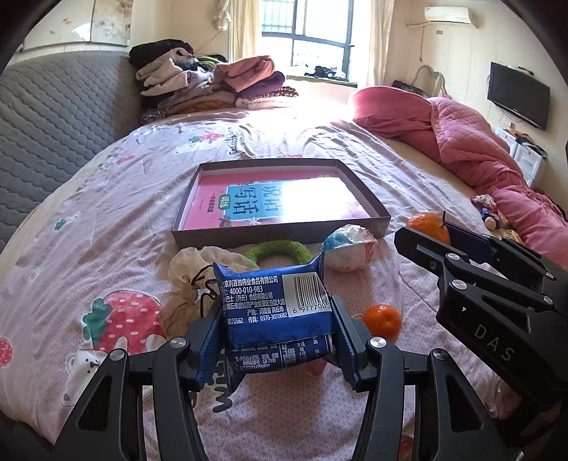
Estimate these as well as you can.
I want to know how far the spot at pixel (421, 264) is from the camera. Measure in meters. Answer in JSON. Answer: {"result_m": 0.103}
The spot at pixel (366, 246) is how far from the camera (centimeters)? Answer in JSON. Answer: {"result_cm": 21.5}
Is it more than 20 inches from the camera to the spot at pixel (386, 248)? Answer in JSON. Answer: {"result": false}
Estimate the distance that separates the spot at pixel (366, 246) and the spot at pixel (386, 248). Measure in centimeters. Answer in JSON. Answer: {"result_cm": 8.4}
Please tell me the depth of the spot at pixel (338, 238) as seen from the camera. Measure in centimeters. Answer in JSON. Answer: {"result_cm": 21.9}
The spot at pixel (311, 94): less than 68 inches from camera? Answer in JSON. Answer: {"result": false}
